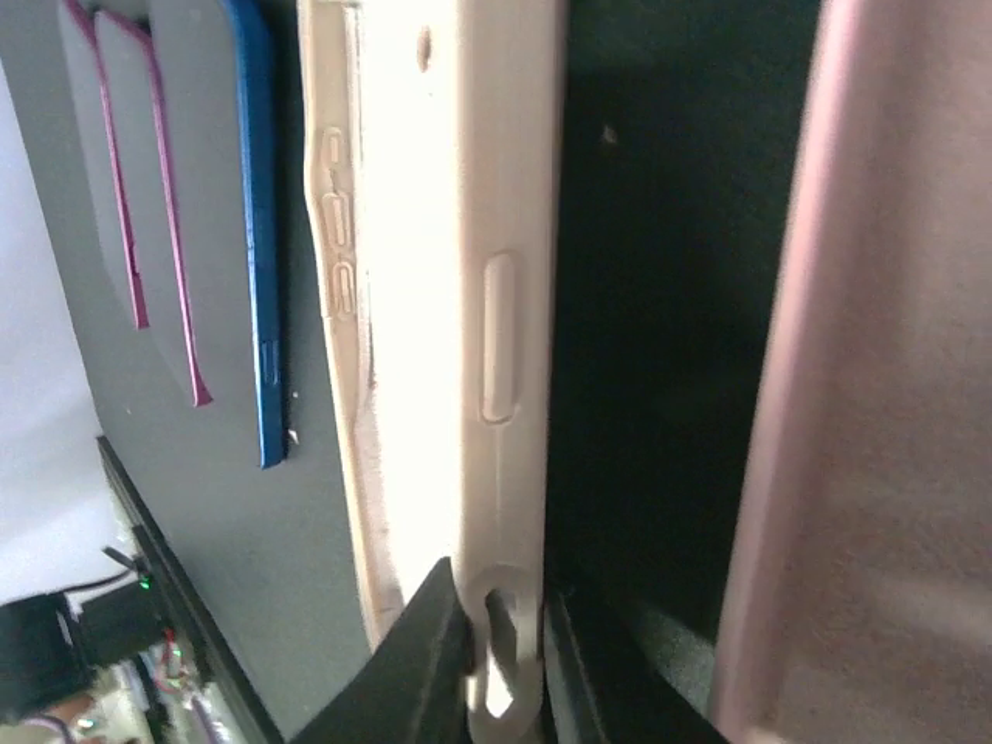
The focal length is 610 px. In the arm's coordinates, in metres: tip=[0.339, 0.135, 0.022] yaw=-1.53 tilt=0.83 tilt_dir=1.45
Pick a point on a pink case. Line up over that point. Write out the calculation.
Pink case: at (870, 388)
Going straight down, the gripper lands at: (574, 544)
Error right in the image: about 0.041 m
Error up in the image: about 0.040 m
Image right, in the arm's axes = (cos(yaw), sin(yaw)) = (cos(-1.53), sin(-1.53)) = (0.041, -0.999)
Image up, in the arm's axes = (-sin(yaw), cos(yaw)) = (0.999, 0.041)
Move = error right * image right + error up * image up = 0.041 * (0.041, -0.999) + 0.040 * (0.999, 0.041) = (0.042, -0.039) m
New position = tip + move = (0.339, 0.135) + (0.042, -0.039) = (0.381, 0.096) m
Distance to move = sqrt(0.042^2 + (-0.039)^2) = 0.057 m
Lined up before moving (within 0.02 m)? 0.057 >= 0.02, so no
